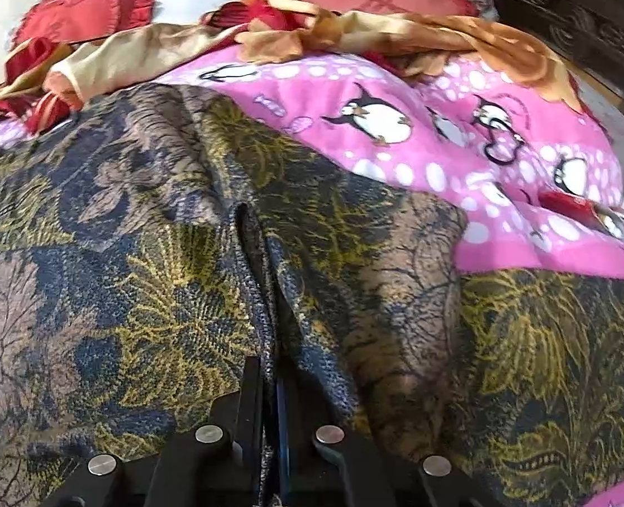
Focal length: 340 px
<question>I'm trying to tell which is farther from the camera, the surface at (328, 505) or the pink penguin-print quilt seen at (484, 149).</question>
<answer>The pink penguin-print quilt seen at (484, 149), I'd say.</answer>
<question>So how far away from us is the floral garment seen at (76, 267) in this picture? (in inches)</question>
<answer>5.5 in.</answer>
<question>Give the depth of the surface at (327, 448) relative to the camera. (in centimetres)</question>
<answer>Close to 6.8 cm.</answer>
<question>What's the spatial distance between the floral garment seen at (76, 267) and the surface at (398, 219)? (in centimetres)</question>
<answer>They're about 15.2 cm apart.</answer>
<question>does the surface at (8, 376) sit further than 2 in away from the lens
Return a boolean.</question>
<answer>True</answer>
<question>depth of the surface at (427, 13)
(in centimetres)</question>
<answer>The camera is 53.0 cm from the surface at (427, 13).</answer>
